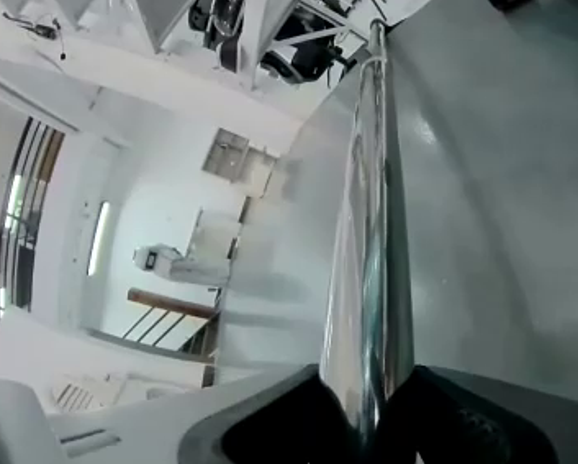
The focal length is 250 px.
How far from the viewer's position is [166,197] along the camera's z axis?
14.247ft

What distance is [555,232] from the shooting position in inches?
3.14

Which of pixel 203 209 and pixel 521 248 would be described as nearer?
pixel 521 248

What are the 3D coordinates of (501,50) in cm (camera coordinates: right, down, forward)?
(17.0, -16.7, 13.6)

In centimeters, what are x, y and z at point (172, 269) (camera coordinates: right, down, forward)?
(-141.5, 43.5, 304.5)

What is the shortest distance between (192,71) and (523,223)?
3.905 ft

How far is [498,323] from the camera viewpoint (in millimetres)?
101

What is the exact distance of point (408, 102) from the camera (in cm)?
26.5

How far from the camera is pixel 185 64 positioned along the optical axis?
937 mm

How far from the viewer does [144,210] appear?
4282 millimetres

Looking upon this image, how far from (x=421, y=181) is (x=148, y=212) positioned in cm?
482.6

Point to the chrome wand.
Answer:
[370, 241]

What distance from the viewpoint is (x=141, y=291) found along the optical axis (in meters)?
3.325

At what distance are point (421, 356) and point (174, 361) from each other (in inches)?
94.99

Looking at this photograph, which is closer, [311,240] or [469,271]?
[469,271]

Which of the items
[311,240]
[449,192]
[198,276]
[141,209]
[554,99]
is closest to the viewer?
[554,99]

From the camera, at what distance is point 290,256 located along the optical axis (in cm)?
58.2

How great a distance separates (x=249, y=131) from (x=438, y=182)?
1135 millimetres
